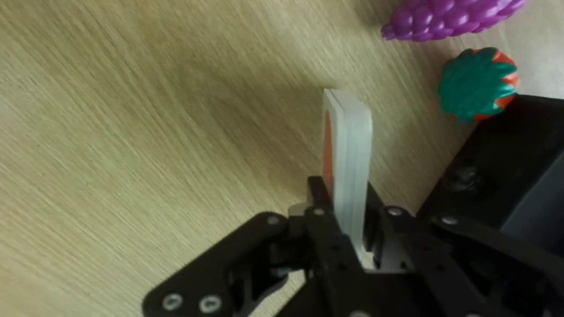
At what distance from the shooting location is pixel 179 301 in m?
0.082

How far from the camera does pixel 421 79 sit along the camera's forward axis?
0.730 ft

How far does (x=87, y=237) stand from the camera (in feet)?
0.757

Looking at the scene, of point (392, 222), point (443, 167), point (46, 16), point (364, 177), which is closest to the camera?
point (392, 222)

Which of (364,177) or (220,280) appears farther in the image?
(364,177)

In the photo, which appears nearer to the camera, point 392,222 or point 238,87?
point 392,222

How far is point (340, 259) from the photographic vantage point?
0.093 metres

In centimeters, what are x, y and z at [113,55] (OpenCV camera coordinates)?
(-10.1, -6.4, 19.6)

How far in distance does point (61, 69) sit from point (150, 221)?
4.43 inches

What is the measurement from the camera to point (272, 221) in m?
0.119

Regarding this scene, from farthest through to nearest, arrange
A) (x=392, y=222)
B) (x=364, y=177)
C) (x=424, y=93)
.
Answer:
(x=424, y=93) → (x=364, y=177) → (x=392, y=222)

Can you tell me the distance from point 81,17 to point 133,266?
0.563ft

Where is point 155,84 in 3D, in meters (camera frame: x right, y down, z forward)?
(-0.080, -0.048, 0.203)

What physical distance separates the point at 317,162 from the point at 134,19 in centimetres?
14.7

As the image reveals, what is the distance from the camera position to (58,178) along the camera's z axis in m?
0.215

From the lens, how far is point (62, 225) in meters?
0.226

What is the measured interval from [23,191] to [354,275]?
0.231 meters

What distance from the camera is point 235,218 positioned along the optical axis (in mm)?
239

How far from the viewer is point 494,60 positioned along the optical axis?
0.609ft

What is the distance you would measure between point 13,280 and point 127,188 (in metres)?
0.112

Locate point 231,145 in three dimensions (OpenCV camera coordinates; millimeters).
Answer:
(-35, -11, 221)

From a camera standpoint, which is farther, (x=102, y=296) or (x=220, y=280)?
(x=102, y=296)

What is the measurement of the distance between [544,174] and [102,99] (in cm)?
26.4
